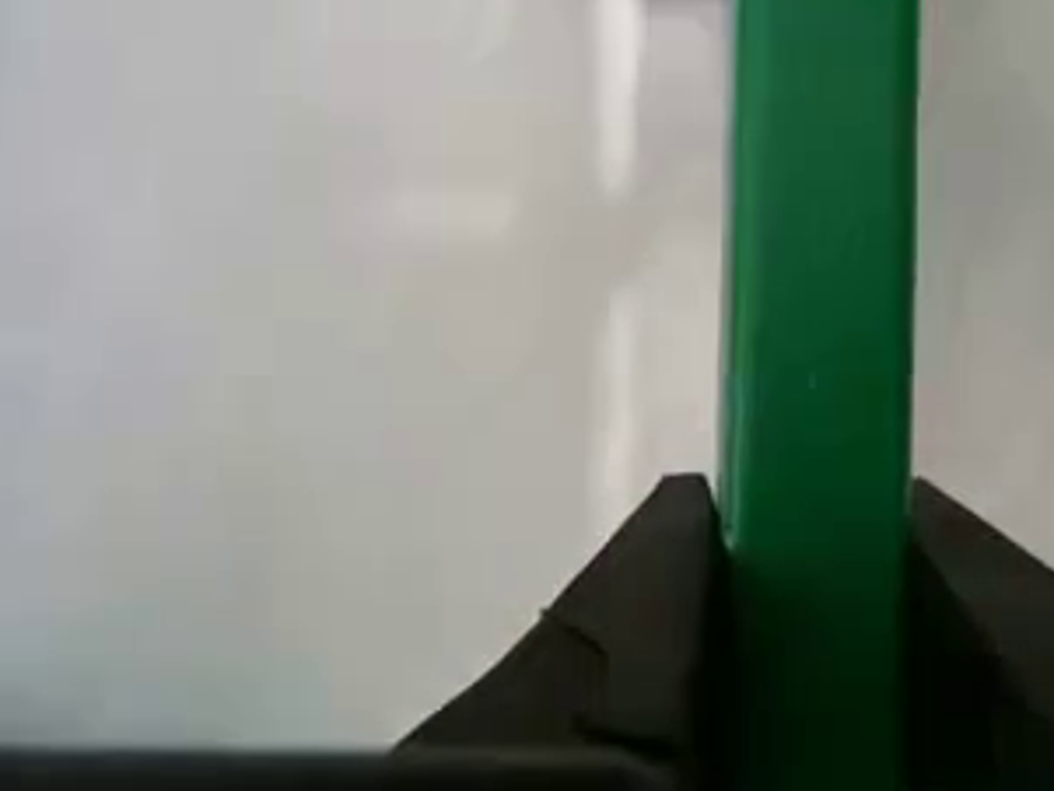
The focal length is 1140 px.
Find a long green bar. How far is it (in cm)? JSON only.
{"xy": [817, 348], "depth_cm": 8.2}
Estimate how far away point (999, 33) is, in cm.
18.9
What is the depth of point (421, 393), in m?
0.226
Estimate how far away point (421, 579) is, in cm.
23.8
